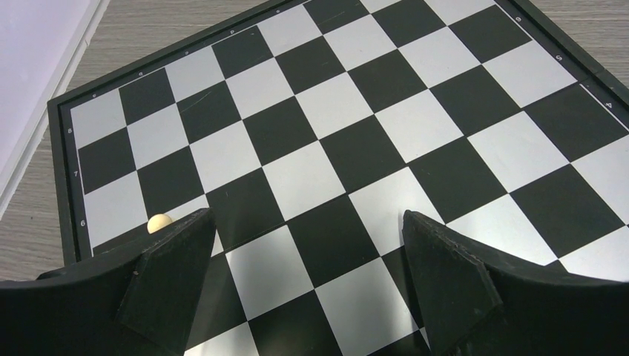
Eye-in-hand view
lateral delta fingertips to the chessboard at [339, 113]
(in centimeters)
right: 1.8
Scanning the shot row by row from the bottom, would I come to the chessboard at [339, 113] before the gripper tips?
no
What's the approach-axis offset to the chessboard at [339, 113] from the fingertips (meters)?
0.070
